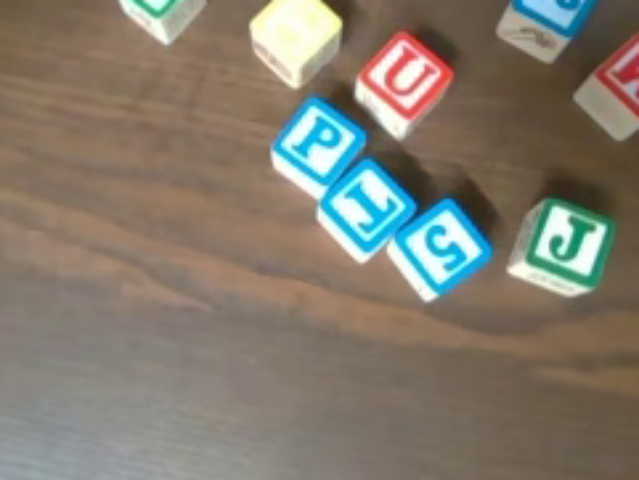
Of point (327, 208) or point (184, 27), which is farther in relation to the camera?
point (184, 27)

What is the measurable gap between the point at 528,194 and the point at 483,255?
0.051 m

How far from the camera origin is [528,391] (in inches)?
14.91

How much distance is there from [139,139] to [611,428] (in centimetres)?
24.1

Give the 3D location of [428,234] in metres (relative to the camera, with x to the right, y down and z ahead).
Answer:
(0.043, -0.003, 0.358)

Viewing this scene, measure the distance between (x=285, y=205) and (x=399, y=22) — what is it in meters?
0.102

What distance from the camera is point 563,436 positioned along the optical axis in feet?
1.233

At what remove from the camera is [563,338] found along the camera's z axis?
382 mm

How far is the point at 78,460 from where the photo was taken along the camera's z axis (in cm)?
37.0

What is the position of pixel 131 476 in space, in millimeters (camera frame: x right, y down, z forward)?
(-81, 101, 369)

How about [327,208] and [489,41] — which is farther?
[489,41]

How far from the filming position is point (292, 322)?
0.381m

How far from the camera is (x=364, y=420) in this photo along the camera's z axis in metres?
0.375

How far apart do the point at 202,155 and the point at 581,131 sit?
172 millimetres

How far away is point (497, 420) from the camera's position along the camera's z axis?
1.235 feet

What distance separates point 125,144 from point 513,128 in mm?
177

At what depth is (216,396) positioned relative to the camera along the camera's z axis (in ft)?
1.232

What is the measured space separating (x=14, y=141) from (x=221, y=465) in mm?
175

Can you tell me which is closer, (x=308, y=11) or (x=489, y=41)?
(x=308, y=11)

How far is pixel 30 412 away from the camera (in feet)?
1.223

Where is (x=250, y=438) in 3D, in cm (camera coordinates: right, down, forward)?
(-3.0, 8.5, 37.3)
